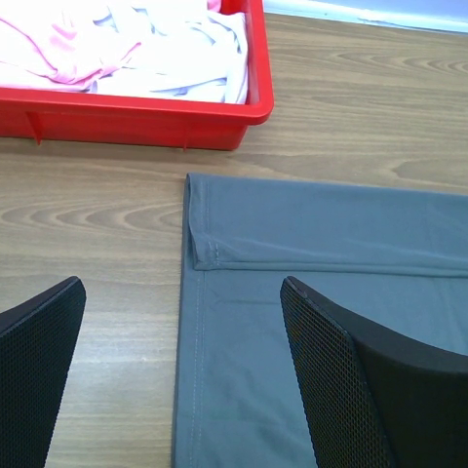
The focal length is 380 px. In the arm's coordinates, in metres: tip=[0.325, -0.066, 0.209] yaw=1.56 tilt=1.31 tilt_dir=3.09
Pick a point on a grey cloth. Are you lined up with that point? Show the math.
Grey cloth: pixel (413, 260)
Spot straight below the gripper: (160, 354)
Offset right in the picture ≈ 0.252 m
Offset up in the picture ≈ 0.093 m
Picture right, in the arm's axes = (cos(yaw), sin(yaw)) = (cos(1.56), sin(1.56)) = (0.011, 1.000)
Picture up, in the arm's axes = (-sin(yaw), cos(yaw)) = (-1.000, 0.011)
Move = offset right * picture right + offset up * picture up = 0.252 * (0.011, 1.000) + 0.093 * (-1.000, 0.011) = (-0.090, 0.253) m
Target = tip + move = (0.325, -0.066) + (-0.090, 0.253) = (0.235, 0.187) m
Length of the move = sqrt((-0.090)^2 + 0.253^2) = 0.269 m
Lined up (within 0.02 m)? 0.269 >= 0.02, so no
